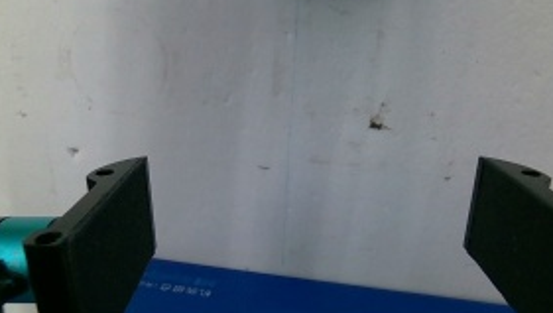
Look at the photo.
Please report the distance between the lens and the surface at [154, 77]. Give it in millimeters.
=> Somewhere near 208 millimeters.
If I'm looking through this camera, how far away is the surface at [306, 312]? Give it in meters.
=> 0.197 meters from the camera.
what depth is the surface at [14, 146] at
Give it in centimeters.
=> It's about 22.7 centimeters away.
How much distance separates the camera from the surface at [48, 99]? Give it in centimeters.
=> It's roughly 21.7 centimeters from the lens.
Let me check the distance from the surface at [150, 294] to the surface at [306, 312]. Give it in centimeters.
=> My estimate is 7.4 centimeters.
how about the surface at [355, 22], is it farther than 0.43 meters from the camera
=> No
